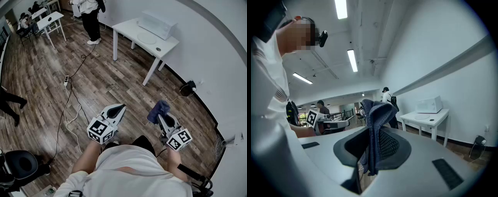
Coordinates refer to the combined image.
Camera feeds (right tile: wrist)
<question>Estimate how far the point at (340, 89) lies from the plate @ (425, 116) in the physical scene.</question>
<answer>Estimated: 4.39m.</answer>
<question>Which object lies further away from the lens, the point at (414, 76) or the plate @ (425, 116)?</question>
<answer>The point at (414, 76), it's more distant.</answer>
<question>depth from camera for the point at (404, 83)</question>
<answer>It's roughly 1.73m from the lens.</answer>
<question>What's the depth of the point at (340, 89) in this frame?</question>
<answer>It's about 3.67m away.</answer>
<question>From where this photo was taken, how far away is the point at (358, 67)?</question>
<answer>About 3.04m from the camera.</answer>
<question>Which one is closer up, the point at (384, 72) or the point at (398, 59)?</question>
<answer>The point at (398, 59) is nearer.</answer>
